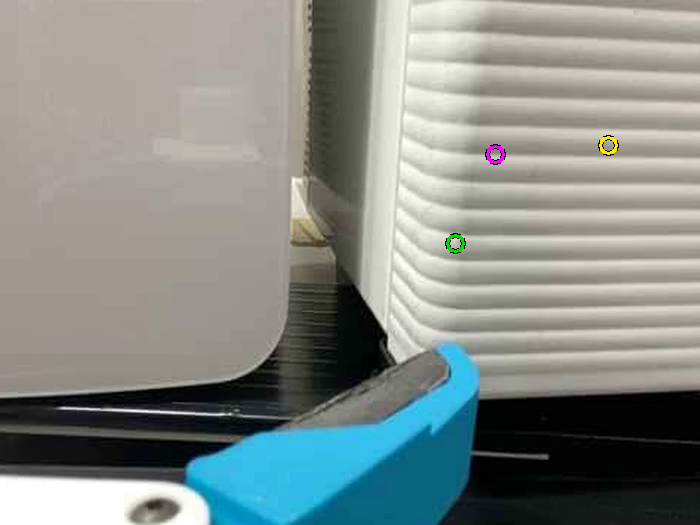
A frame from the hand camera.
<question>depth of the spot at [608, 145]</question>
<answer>16.9 cm</answer>
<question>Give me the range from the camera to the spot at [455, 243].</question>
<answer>17.7 cm</answer>
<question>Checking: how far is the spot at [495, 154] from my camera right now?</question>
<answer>17.0 cm</answer>
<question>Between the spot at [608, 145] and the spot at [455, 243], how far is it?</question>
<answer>4.5 cm</answer>
